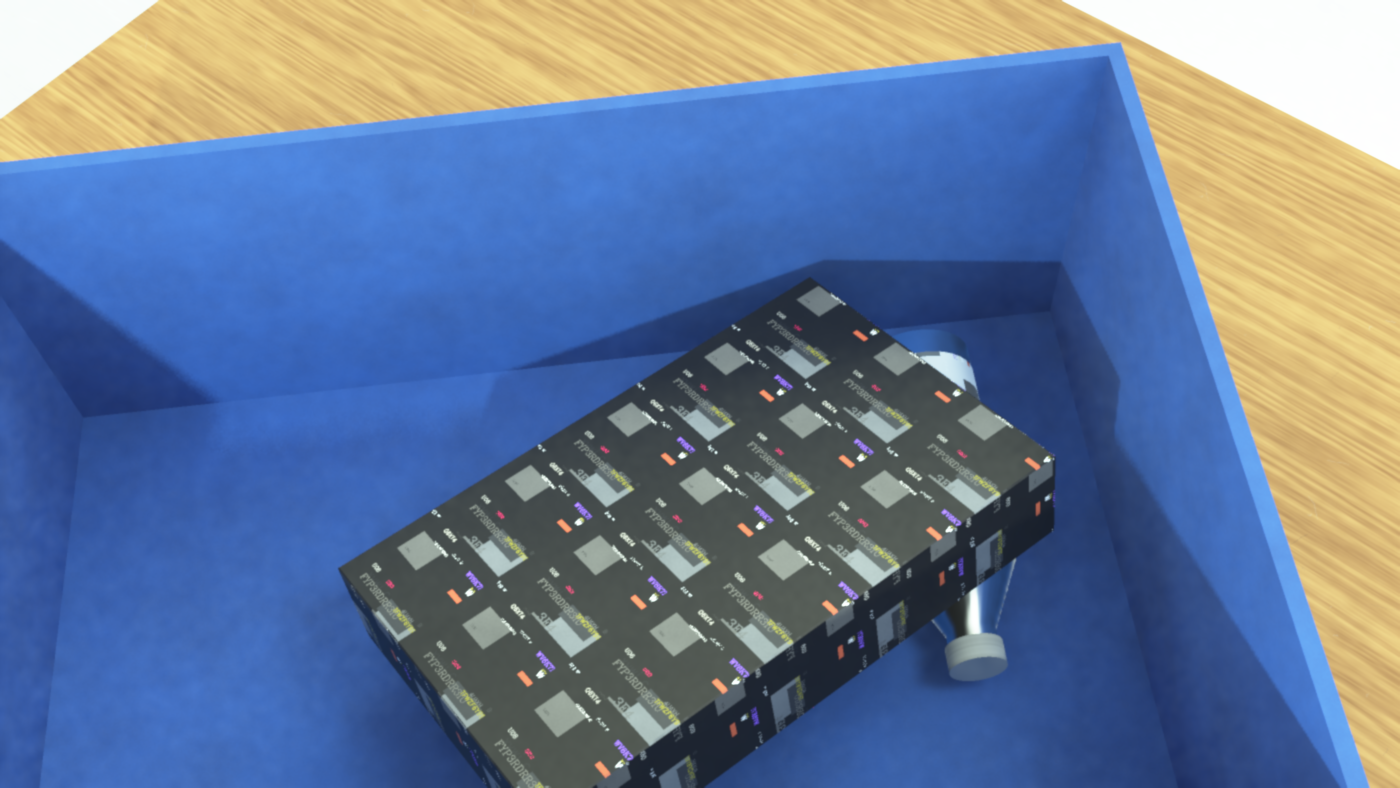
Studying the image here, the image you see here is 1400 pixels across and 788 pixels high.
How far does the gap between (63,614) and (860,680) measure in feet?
1.449

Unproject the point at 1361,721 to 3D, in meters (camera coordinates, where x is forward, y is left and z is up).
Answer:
(0.856, -0.342, -0.169)

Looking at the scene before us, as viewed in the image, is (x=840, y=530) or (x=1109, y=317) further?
(x=1109, y=317)

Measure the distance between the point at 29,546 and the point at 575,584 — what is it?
31.7 cm

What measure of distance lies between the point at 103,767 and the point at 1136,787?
53.6 centimetres

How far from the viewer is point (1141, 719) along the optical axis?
0.858 meters

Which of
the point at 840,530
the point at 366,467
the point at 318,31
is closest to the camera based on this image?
the point at 840,530

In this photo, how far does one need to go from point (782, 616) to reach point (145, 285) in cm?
39.6

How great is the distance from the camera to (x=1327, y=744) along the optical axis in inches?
24.78

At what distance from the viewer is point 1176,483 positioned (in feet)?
2.572

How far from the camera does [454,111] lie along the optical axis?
43.83 inches

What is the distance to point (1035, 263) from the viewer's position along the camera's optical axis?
957 mm

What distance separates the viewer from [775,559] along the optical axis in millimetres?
778

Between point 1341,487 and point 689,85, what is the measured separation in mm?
488

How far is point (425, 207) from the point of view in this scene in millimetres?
861

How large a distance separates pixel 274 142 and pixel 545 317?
0.661 ft

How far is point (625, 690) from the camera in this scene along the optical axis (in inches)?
29.03

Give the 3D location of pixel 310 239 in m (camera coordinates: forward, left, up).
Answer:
(0.873, 0.205, 0.082)

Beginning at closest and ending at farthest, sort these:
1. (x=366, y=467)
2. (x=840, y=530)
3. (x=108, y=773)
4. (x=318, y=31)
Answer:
(x=840, y=530), (x=108, y=773), (x=366, y=467), (x=318, y=31)

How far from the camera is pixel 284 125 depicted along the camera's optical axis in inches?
43.83

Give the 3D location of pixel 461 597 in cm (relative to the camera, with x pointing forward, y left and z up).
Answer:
(78.8, 11.4, -9.7)
